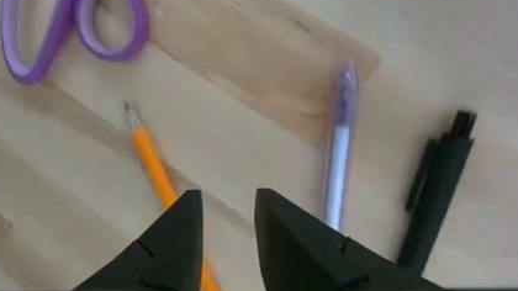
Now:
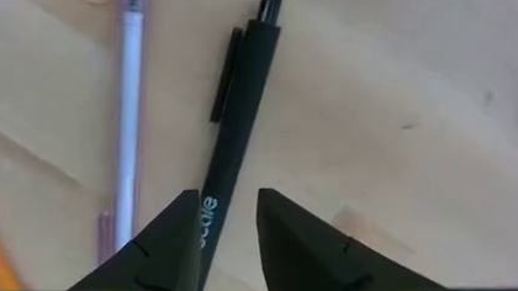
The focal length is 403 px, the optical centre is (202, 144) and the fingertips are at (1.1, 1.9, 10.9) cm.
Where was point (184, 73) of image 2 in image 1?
[382, 172]
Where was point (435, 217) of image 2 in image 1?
out of view
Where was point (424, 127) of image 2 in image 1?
out of view
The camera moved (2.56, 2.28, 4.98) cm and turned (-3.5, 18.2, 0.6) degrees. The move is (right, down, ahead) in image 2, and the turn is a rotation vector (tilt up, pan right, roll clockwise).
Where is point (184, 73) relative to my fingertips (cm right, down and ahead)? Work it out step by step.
Same point in image 1: (382, 172)
Lens distortion: small
Without the rotation = (382, 172) rotated by (3.5, -18.2, -0.6) degrees = (243, 145)
Parallax in y = 145 - 73 = 72 px
Pixels from centre = 145 - 144 = 1 px
Depth = (focal length * move down - pixels from centre * move ahead) / parallax = (403 * 2.28 - 1 * 4.98) / 72 = (918.84 - 4.98) / 72 = 913.86 / 72 = 12.7 cm
Right of the camera = (x - centre x) * depth / focal length = (184 - 202) * 12.7 / 403 = -0.6 cm
Down from the camera = (y - centre y) * depth / focal length = (73 - 144) * 12.7 / 403 = -2.2 cm
From the fingertips = (right, down, depth) - fingertips = (-0.6, -2.2, 12.7) - (1.1, 1.9, 10.9) = (-1.7, -4.1, 1.8) cm
Between the fingers? no
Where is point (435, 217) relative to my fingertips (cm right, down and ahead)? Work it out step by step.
Same point in image 1: out of view, so can't triangulate
Depth ≈ 13.6 cm
Right of the camera = (x - centre x) * depth / focal length = (435 - 202) * 13.6 / 403 = 7.9 cm
Down from the camera = (y - centre y) * depth / focal length = (217 - 144) * 13.6 / 403 = 2.5 cm
From the fingertips = (right, down, depth) - fingertips = (7.9, 2.5, 13.6) - (1.1, 1.9, 10.9) = (6.8, 0.6, 2.7) cm
Between the fingers? no
